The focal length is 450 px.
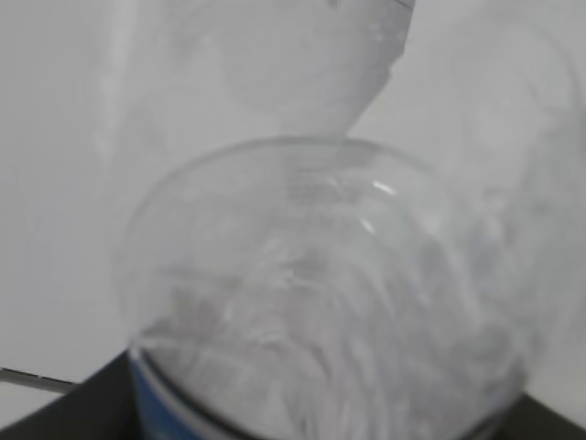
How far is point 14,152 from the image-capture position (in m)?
0.268

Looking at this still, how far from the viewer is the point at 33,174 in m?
0.268

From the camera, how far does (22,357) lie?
0.845 feet

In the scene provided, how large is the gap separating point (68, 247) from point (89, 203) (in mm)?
30

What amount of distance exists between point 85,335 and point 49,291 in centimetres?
3.3

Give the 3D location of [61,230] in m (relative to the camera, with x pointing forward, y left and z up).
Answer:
(0.270, 0.138, -0.015)

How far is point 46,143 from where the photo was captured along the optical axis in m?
0.268

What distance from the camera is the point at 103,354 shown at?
270 mm

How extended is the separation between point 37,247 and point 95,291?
4.2 cm

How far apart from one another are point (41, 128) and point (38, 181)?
3.1cm

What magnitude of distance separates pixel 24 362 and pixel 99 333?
41mm

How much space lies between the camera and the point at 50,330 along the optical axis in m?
0.264

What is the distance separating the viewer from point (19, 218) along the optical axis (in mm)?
265

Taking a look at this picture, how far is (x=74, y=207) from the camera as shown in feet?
0.883

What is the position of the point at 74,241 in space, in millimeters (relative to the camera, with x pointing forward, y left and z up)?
(270, 130, -22)

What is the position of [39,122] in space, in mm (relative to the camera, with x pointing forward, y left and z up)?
(267, 149, 49)

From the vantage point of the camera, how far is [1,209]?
0.863 feet

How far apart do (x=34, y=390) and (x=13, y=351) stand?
0.082 ft
